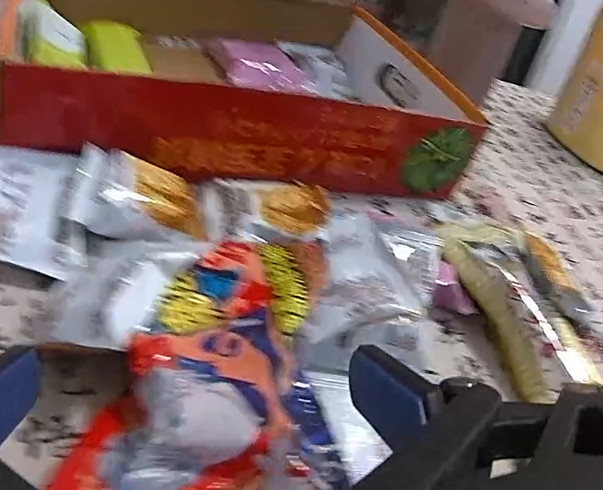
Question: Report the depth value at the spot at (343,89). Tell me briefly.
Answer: Around 49.8 centimetres.

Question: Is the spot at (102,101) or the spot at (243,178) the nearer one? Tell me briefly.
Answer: Looks like the spot at (102,101).

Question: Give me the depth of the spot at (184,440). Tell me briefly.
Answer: Maybe 15.9 centimetres.

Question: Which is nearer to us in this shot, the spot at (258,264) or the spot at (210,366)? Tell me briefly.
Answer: That's the spot at (210,366).

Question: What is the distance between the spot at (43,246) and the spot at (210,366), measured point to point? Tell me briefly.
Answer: It comes to 10.9 centimetres.

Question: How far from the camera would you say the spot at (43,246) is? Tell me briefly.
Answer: I'd say 23.2 centimetres.

